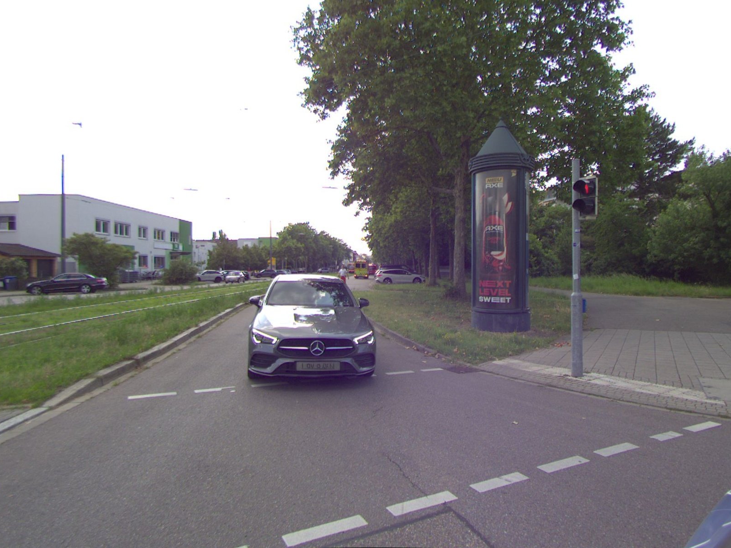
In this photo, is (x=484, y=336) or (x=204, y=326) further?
(x=204, y=326)

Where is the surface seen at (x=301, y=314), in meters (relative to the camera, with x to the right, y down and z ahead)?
(-0.88, 0.54, 6.32)

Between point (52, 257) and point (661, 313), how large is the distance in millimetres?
51295

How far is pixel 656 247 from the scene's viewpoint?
29911 millimetres

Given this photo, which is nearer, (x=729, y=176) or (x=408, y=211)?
(x=729, y=176)

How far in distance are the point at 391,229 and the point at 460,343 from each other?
32.0 meters

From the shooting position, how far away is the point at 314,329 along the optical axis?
591 centimetres

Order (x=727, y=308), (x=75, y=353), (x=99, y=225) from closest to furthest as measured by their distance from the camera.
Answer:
1. (x=75, y=353)
2. (x=727, y=308)
3. (x=99, y=225)

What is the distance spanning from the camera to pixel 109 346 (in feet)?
26.9

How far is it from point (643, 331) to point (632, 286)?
16.1 metres

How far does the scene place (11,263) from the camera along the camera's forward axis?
35.8 metres

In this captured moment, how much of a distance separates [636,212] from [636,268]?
34.0ft

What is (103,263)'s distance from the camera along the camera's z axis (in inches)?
1493

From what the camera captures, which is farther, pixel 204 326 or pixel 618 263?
pixel 618 263

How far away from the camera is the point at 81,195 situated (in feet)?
164

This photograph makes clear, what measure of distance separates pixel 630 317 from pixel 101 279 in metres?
32.9

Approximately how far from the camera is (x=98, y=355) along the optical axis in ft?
23.6

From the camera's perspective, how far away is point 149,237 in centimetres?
6440

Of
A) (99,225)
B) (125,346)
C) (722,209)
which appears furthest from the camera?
(99,225)

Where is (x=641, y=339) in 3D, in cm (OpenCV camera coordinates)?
(632, 144, 1021)

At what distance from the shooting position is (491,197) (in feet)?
37.4

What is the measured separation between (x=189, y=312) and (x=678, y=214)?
3057cm

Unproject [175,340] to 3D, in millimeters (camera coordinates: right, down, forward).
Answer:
(-3690, 1245, 8957)
